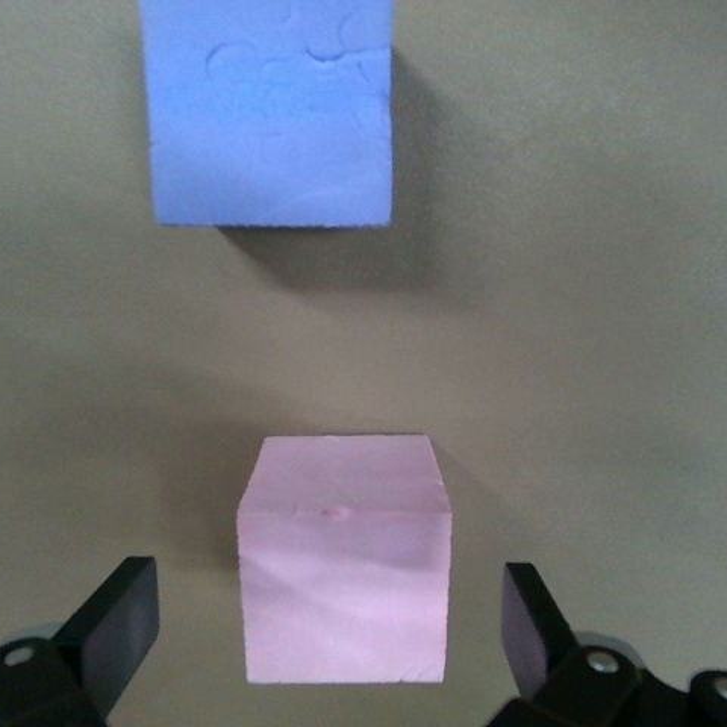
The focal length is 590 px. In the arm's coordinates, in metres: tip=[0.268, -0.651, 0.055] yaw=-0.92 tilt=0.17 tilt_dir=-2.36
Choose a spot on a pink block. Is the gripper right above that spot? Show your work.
Pink block: at (346, 558)
Going straight down, the gripper lands at: (331, 591)
Gap right in the picture ≈ 0.004 m
Gap up in the picture ≈ 0.013 m
Picture right, in the arm's axes = (cos(yaw), sin(yaw)) = (cos(-0.92), sin(-0.92)) = (0.606, -0.796)
Picture up, in the arm's axes = (-sin(yaw), cos(yaw)) = (0.796, 0.606)
Move = gap right · picture right + gap up · picture up = 0.004 · (0.606, -0.796) + 0.013 · (0.796, 0.606) = (0.013, 0.005) m
Goal = tip + move = (0.268, -0.651) + (0.013, 0.005) = (0.281, -0.646) m
Distance to move = √(0.013² + 0.005²) = 0.014 m
Lined up (within 0.02 m)? 0.014 < 0.02, so yes
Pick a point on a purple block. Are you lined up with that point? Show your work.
Purple block: at (344, 591)
Going straight down, the gripper lands at: (331, 591)
Gap right in the picture ≈ 0.003 m
Gap up in the picture ≈ 0.003 m
Picture right, in the arm's axes = (cos(yaw), sin(yaw)) = (cos(-0.92), sin(-0.92)) = (0.606, -0.796)
Picture up, in the arm's axes = (-sin(yaw), cos(yaw)) = (0.796, 0.606)
Move = gap right · picture right + gap up · picture up = 0.003 · (0.606, -0.796) + 0.003 · (0.796, 0.606) = (0.004, -0.001) m
Goal = tip + move = (0.268, -0.651) + (0.004, -0.001) = (0.272, -0.652) m
Distance to move = √(0.004² + (-0.001)²) = 0.004 m
Lined up (within 0.02 m)? 0.004 < 0.02, so yes
